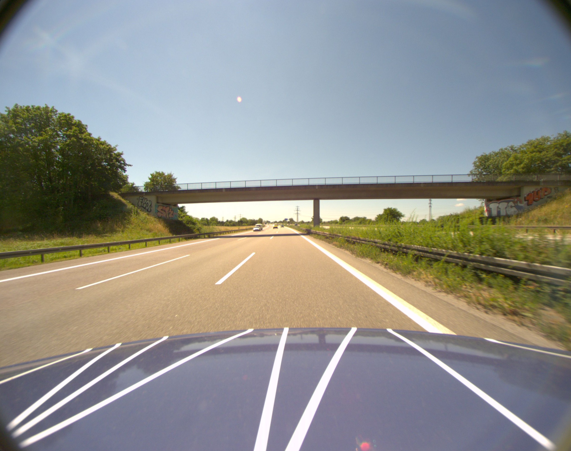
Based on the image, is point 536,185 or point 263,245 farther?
point 536,185

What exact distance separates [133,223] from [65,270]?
2208 centimetres

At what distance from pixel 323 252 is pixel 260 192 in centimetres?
2192

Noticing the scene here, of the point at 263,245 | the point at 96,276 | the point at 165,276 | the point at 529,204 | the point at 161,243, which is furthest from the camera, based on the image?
the point at 529,204

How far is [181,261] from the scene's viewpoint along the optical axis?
1017 centimetres

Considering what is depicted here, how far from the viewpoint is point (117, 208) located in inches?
1147

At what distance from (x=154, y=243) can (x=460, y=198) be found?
1661 inches

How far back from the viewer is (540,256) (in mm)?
3504

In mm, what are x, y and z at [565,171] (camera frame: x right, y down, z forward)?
(47049, -9511, 33784)

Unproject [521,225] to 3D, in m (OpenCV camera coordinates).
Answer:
(27.02, -0.25, 23.07)

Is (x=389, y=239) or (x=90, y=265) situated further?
(x=90, y=265)

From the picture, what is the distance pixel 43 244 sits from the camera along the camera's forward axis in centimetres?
1637

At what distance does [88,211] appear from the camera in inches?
1082

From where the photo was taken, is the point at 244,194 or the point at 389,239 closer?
the point at 389,239

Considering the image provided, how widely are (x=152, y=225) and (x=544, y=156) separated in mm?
63440

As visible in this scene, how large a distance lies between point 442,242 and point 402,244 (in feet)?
4.55

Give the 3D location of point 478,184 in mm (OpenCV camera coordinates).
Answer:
(25040, -5641, 26140)

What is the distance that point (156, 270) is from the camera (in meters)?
8.27

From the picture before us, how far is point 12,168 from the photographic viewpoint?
22.2 metres

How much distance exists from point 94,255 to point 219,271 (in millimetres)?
14578

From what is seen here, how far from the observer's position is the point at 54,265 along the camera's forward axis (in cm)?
1034

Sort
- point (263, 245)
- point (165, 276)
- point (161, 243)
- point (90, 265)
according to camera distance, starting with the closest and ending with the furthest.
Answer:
point (165, 276) < point (90, 265) < point (263, 245) < point (161, 243)

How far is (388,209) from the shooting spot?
52426 mm
